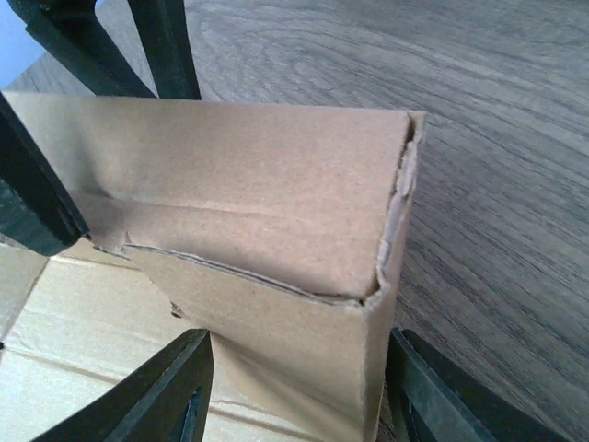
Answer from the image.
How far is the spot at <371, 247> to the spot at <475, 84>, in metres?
Around 0.173 metres, point to point.

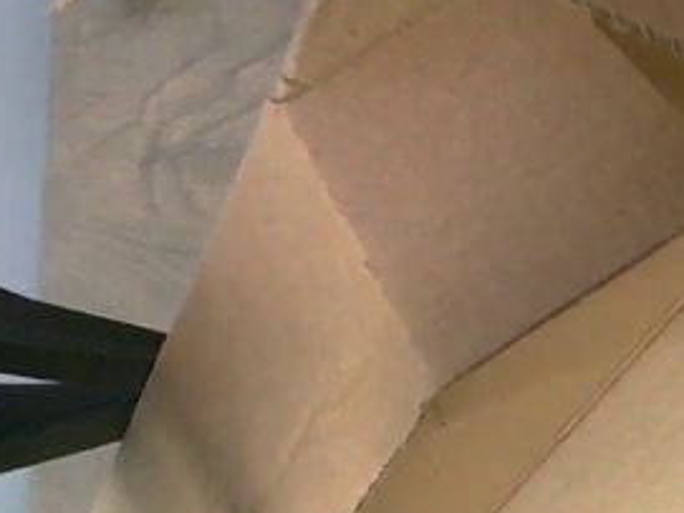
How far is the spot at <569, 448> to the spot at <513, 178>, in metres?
Around 0.130 metres, point to point.

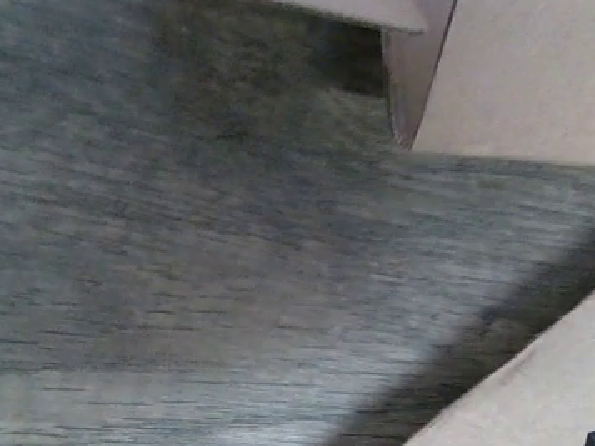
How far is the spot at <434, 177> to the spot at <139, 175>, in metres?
Around 0.065 metres, point to point.

